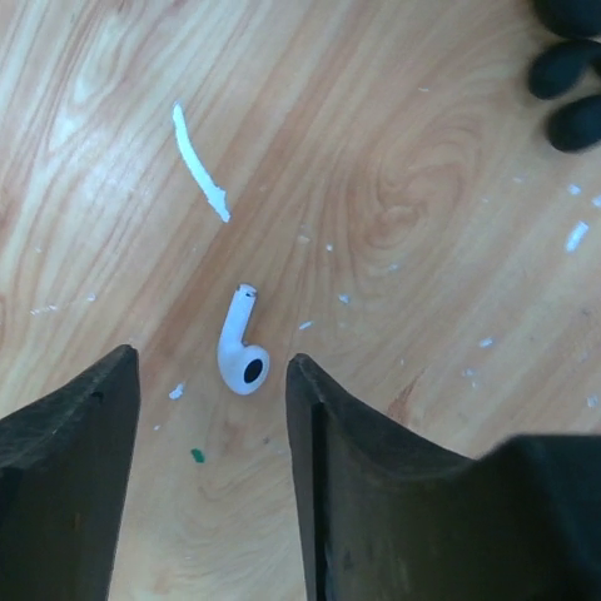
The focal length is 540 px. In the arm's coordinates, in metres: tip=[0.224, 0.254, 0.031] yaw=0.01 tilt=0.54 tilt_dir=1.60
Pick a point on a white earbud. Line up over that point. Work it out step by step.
White earbud: pixel (243, 359)
Spot straight below the gripper: (214, 337)
Error right in the image ≈ 0.009 m
Error up in the image ≈ -0.007 m
Image right, in the arm's axes = (cos(yaw), sin(yaw)) = (cos(0.01), sin(0.01)) = (1.000, 0.010)
Image up, in the arm's axes = (-sin(yaw), cos(yaw)) = (-0.010, 1.000)
Move = error right * image right + error up * image up = 0.009 * (1.000, 0.010) + (-0.007) * (-0.010, 1.000) = (0.009, -0.007) m
Target = tip + move = (0.224, 0.254) + (0.009, -0.007) = (0.233, 0.247) m
Distance to move = sqrt(0.009^2 + (-0.007)^2) = 0.011 m
Lined up already (within 0.02 m)? 0.011 < 0.02, so yes
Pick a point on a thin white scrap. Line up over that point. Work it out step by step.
Thin white scrap: pixel (213, 193)
Spot straight below the gripper: (214, 337)
Error right in the image ≈ 0.000 m
Error up in the image ≈ 0.044 m
Image right, in the arm's axes = (cos(yaw), sin(yaw)) = (cos(0.01), sin(0.01)) = (1.000, 0.010)
Image up, in the arm's axes = (-sin(yaw), cos(yaw)) = (-0.010, 1.000)
Move = error right * image right + error up * image up = 0.000 * (1.000, 0.010) + 0.044 * (-0.010, 1.000) = (0.000, 0.044) m
Target = tip + move = (0.224, 0.254) + (0.000, 0.044) = (0.224, 0.298) m
Distance to move = sqrt(0.000^2 + 0.044^2) = 0.044 m
Lined up already (within 0.02 m)? 0.044 >= 0.02, so no
